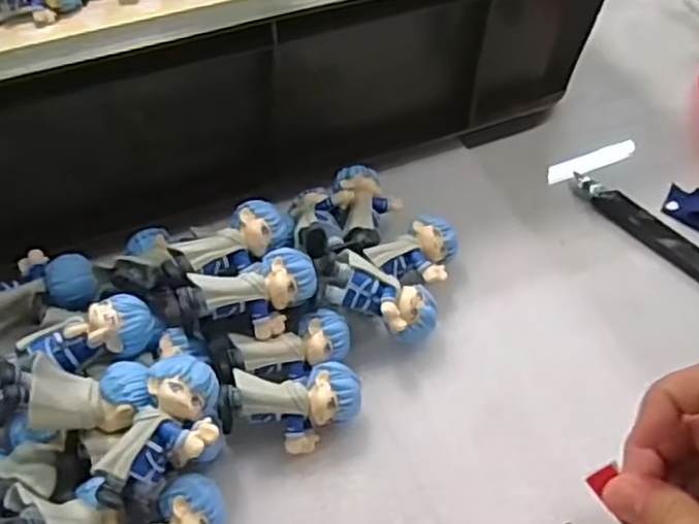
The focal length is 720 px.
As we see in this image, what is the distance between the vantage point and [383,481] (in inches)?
12.47

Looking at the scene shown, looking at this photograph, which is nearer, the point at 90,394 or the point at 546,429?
the point at 90,394

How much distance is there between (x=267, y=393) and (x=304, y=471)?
40 mm

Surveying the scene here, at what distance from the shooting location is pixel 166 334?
335mm

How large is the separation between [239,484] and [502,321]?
0.15 m

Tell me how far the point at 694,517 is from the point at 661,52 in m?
0.36

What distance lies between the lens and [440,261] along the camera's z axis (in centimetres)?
37.2

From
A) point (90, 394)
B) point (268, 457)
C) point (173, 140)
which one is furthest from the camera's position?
point (173, 140)

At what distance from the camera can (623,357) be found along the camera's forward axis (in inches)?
14.02

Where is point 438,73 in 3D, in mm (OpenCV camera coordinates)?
(55, -118, 452)

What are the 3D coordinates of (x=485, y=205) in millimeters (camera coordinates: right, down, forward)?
(79, -33, 420)

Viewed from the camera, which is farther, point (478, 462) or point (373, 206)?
point (373, 206)

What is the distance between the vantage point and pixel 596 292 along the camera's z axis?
1.247ft

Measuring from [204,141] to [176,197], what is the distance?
38 millimetres

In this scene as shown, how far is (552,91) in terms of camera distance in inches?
18.01

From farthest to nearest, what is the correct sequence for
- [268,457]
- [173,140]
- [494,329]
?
1. [173,140]
2. [494,329]
3. [268,457]

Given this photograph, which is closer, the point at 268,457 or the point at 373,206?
the point at 268,457

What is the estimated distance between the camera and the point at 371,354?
35.7 centimetres

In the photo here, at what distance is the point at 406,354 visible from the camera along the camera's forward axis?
0.36 meters

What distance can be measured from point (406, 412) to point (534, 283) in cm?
10.4

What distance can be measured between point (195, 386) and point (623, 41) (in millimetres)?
404

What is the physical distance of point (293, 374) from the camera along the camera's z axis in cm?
33.2

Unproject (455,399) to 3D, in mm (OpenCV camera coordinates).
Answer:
(50, 65, 342)
